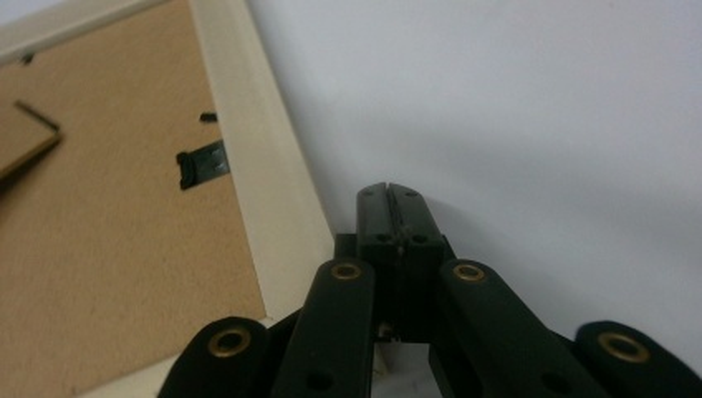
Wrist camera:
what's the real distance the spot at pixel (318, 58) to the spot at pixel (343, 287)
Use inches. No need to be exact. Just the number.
5
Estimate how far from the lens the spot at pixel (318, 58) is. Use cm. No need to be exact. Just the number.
16
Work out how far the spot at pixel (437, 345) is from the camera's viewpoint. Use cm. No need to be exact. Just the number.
8
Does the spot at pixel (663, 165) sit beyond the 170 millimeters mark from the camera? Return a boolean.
False
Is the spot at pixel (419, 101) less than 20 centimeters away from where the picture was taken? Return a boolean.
True
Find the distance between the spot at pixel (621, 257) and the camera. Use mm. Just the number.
102
